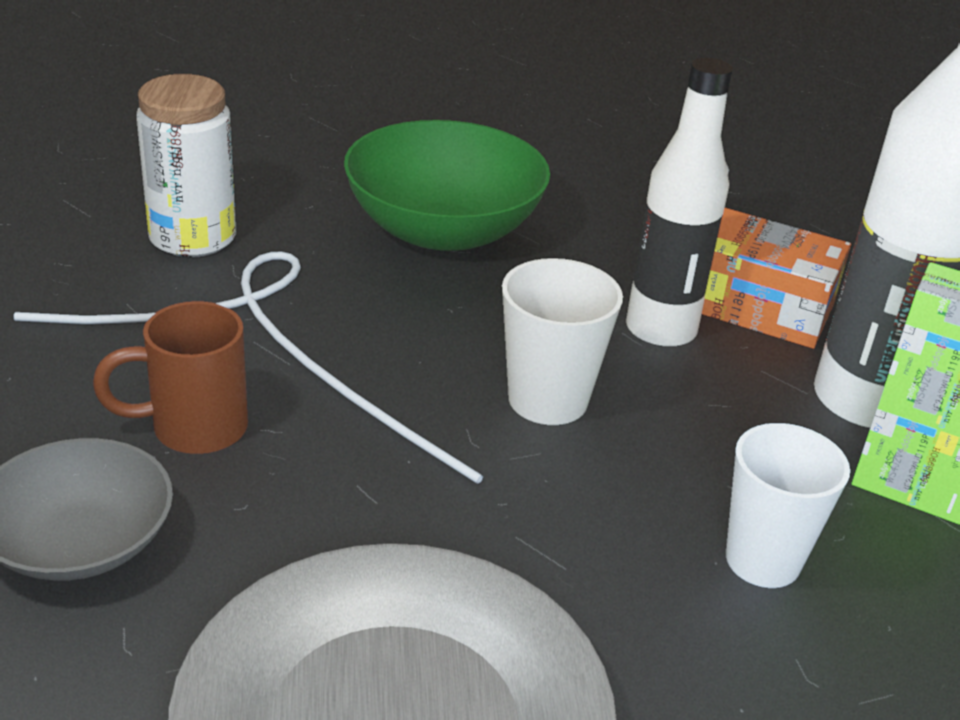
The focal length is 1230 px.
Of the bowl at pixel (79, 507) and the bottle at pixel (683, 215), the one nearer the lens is the bowl.
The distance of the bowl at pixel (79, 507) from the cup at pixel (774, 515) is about 17.6 inches.
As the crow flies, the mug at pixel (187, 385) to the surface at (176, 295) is 8.3 inches.
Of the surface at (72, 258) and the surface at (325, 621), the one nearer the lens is the surface at (325, 621).
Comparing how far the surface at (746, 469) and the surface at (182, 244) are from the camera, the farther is the surface at (182, 244).
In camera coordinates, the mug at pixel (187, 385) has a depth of 32.7 inches.
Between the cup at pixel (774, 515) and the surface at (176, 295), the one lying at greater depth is the surface at (176, 295).
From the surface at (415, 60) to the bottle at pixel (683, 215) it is 23.8 inches.
